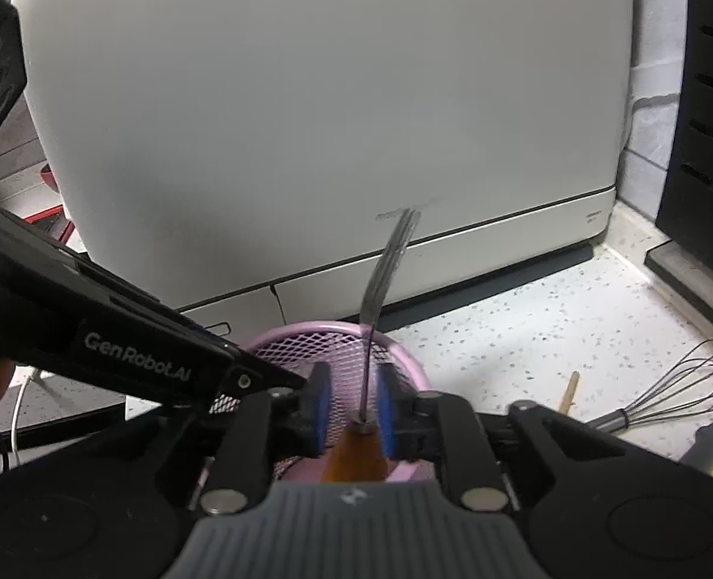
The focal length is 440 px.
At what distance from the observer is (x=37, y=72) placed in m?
0.14

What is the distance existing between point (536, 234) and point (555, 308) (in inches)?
2.23

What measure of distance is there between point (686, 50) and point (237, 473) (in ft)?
0.92

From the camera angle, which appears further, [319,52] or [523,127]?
[523,127]

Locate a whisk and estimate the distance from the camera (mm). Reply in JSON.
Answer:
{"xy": [677, 381], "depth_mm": 233}

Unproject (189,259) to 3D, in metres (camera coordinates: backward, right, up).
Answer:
(-0.230, -0.091, 0.016)

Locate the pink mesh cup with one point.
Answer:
[303,349]

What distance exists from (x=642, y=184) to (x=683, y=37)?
5.03 inches

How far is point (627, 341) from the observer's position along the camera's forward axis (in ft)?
0.88

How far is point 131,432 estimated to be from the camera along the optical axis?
0.245 feet

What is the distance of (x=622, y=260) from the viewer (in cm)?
33.0

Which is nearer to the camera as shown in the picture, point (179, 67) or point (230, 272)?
point (179, 67)

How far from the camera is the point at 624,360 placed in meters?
0.26

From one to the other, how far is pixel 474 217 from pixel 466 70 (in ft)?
0.32

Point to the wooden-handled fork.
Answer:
[383, 284]

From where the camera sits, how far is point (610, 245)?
0.34 m

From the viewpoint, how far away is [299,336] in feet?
0.60

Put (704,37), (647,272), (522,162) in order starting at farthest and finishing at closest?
(647,272) > (522,162) > (704,37)

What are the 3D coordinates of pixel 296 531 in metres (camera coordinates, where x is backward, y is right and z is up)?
(-0.051, -0.008, -0.032)

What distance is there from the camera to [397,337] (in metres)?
0.30
